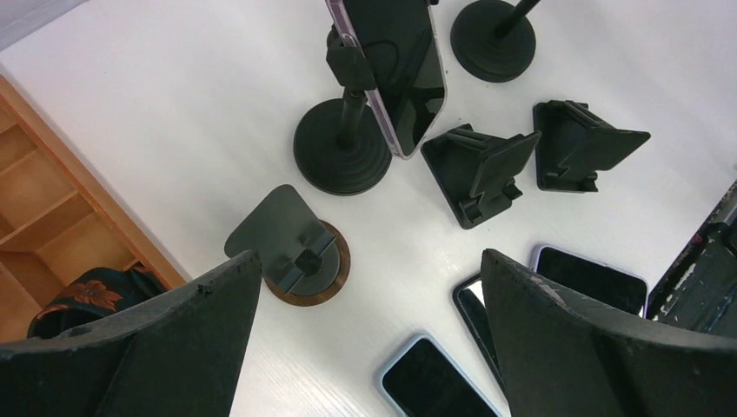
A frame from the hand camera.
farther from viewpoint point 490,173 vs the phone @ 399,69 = point 490,173
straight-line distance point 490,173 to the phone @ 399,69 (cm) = 15.9
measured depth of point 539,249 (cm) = 43.9
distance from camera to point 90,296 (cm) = 27.9
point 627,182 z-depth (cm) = 48.2
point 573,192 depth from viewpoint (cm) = 46.1
